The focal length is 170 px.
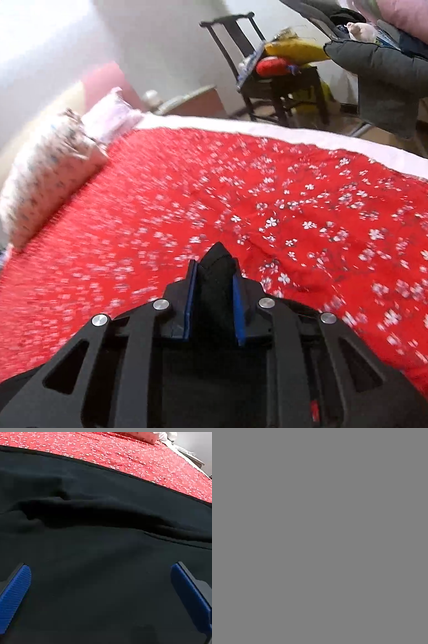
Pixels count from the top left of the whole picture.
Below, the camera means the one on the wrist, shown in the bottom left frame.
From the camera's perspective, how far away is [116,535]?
219 millimetres

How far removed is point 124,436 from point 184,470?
0.397 meters

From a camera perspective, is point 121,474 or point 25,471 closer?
point 25,471

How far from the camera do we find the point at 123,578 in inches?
6.78

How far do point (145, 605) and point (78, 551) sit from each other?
0.287ft

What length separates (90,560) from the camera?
17.2cm

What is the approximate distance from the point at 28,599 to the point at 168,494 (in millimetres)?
374

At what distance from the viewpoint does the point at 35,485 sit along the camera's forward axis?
21.2 cm

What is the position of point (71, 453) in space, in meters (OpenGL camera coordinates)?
(-0.096, 0.236, -0.431)

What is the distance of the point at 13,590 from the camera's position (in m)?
0.086

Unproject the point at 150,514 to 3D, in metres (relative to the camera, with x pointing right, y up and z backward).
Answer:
(0.065, 0.034, -0.244)

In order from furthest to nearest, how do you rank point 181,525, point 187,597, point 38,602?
point 181,525 → point 38,602 → point 187,597

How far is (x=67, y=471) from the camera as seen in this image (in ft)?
0.957

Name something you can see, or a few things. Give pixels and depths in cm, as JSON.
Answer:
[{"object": "bed", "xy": [74, 439], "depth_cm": 57.0}]

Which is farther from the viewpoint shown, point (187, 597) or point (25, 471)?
point (25, 471)

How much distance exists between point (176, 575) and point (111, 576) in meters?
0.078

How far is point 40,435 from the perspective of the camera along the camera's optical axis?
1.636ft

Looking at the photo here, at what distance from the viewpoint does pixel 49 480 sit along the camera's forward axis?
0.733 ft
